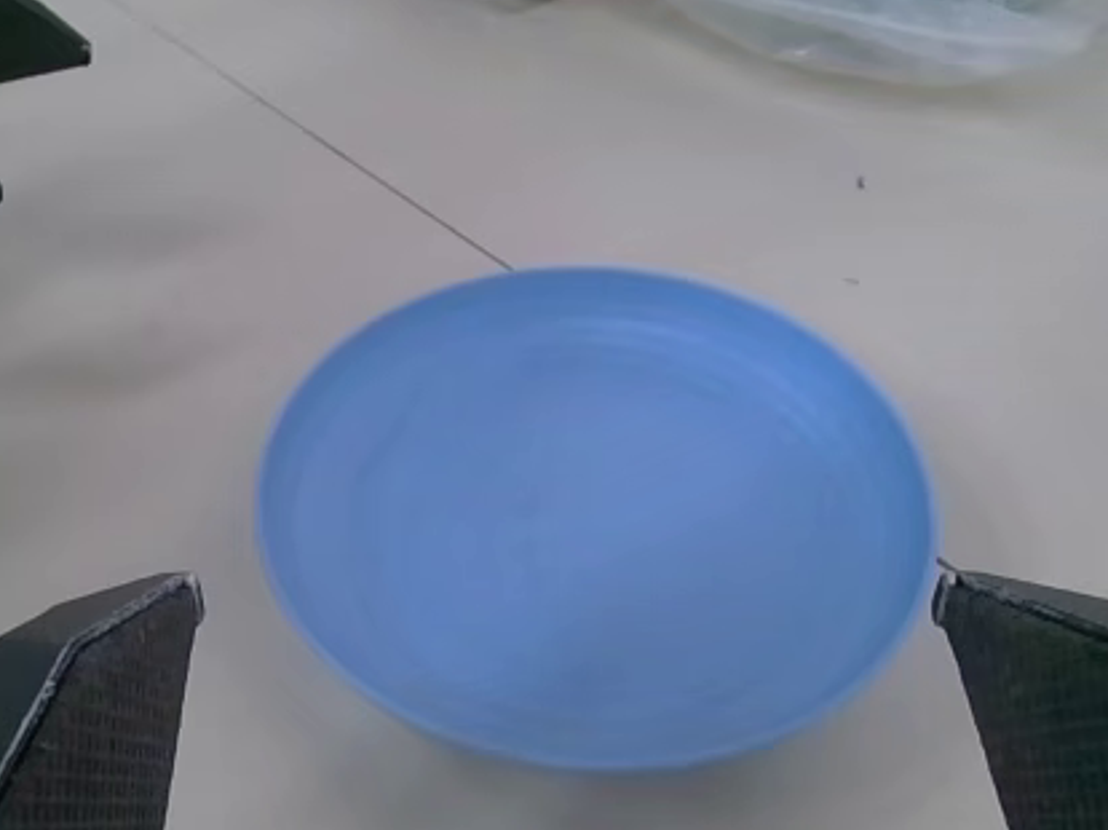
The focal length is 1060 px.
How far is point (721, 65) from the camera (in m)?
0.531
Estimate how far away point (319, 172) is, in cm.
48.2
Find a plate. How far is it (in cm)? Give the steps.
Position in the image: (587, 515)
Endpoints: (260, 519), (932, 519)
Size in pixels = 932 − 260 = 672 px
Physical size ≈ 19.3 cm
Depth = focal length × physical size ÷ size in pixels = 1060 × 19.3 ÷ 672 = 30.4 cm
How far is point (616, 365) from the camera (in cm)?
36.8
